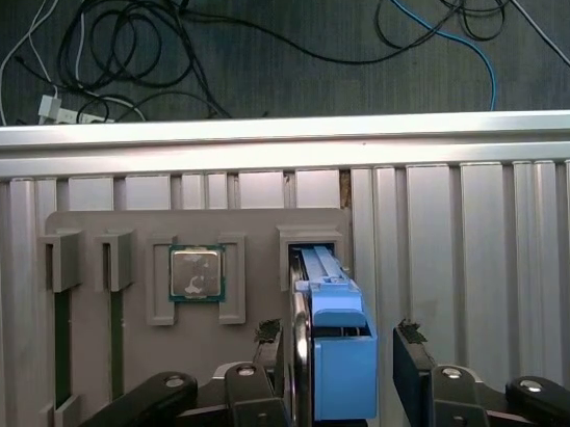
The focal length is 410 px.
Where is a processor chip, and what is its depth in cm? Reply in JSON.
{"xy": [195, 265], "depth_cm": 26.8}
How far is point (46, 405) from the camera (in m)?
0.262
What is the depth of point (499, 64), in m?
1.154
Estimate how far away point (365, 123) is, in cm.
29.4
